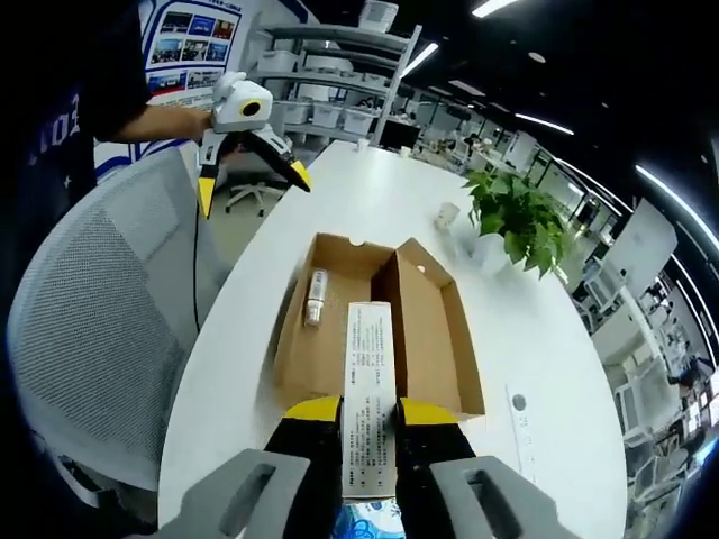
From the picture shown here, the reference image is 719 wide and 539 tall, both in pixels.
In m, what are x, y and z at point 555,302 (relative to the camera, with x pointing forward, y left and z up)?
(0.716, -0.711, -0.058)

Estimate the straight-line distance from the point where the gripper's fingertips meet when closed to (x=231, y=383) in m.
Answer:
0.27

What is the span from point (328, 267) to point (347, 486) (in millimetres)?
418

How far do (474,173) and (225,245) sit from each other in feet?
5.35

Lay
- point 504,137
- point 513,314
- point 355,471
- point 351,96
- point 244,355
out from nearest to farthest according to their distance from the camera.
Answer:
point 355,471, point 244,355, point 513,314, point 351,96, point 504,137

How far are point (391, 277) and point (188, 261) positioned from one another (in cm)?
36.0

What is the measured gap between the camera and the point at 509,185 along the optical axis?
1.597ft

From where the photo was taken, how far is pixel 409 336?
317 mm

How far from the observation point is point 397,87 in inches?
58.76

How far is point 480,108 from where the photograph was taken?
462.1 centimetres

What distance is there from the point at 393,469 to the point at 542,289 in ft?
3.04

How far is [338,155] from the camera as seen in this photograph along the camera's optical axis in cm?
110.2

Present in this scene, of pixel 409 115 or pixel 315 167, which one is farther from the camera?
pixel 409 115

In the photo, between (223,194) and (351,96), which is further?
(351,96)

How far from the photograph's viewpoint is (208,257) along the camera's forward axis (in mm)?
353

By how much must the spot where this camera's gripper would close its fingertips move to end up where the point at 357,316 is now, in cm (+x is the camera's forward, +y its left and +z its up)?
(1.6, 2.0, 3.8)

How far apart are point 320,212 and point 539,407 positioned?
0.75 metres

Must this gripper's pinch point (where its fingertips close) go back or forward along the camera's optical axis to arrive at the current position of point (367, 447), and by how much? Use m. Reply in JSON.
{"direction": "back", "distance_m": 0.036}

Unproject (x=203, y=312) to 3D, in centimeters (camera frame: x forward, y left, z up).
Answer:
(34.8, 30.1, -4.5)

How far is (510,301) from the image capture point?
60.7cm

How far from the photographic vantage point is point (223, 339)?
0.31 meters

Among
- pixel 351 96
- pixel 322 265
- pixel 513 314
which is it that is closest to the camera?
pixel 322 265

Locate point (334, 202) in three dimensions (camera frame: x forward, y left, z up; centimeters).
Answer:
(69.9, 11.6, 26.5)

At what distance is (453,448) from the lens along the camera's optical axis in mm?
64

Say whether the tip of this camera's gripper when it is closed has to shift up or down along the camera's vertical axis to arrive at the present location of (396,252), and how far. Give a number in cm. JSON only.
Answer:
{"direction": "up", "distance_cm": 12.2}

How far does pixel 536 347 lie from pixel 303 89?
13.689ft
